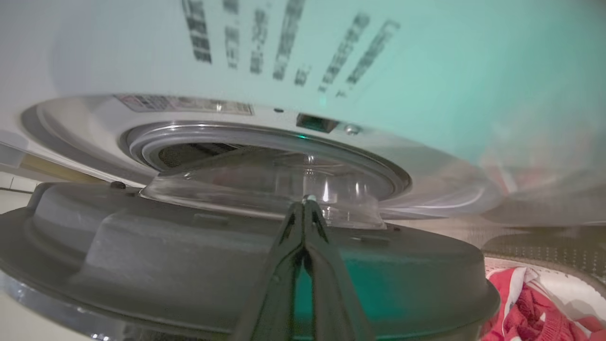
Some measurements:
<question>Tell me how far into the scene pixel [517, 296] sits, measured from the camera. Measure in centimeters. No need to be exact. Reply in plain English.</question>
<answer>In camera coordinates, pixel [517, 296] has a depth of 35 cm.</answer>
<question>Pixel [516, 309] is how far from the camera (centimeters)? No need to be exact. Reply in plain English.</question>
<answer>The distance between the lens and pixel [516, 309] is 34 cm.</answer>
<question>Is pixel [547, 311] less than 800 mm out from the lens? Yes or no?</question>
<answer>Yes.</answer>
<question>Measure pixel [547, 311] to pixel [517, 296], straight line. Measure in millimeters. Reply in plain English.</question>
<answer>Pixel [547, 311] and pixel [517, 296] sit about 39 mm from each other.</answer>
